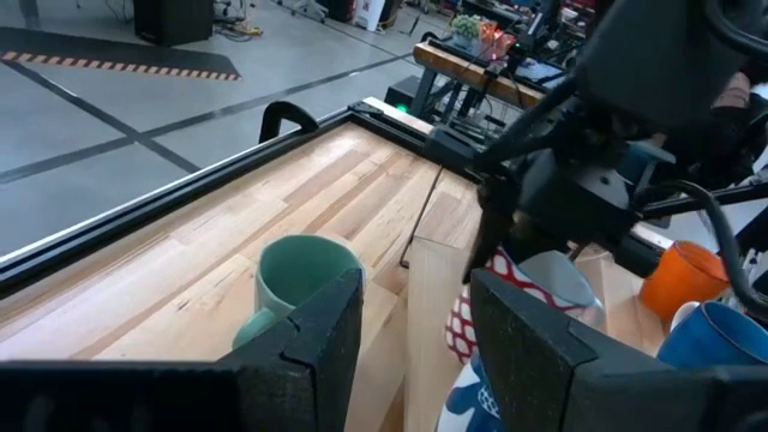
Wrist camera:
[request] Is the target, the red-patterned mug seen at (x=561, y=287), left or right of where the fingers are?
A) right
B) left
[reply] A)
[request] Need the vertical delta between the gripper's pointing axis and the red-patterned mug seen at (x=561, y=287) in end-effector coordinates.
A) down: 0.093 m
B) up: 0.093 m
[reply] A)
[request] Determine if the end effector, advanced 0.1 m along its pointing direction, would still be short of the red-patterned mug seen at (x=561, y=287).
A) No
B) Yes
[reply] B)
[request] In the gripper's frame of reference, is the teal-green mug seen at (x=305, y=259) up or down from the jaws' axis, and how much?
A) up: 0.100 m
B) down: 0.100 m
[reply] B)
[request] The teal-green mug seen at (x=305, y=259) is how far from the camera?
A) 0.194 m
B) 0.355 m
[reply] B)
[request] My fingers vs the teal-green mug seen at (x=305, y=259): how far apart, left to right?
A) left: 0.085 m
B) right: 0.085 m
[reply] A)
